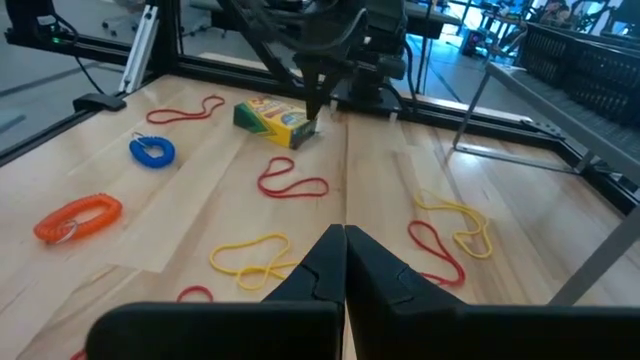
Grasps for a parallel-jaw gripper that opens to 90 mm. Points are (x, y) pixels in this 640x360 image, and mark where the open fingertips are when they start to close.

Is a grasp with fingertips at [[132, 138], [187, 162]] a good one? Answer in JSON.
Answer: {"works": true}

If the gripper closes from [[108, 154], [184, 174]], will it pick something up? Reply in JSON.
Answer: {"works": false, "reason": "slips"}

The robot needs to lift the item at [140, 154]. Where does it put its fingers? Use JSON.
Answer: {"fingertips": [[119, 155], [185, 150]]}

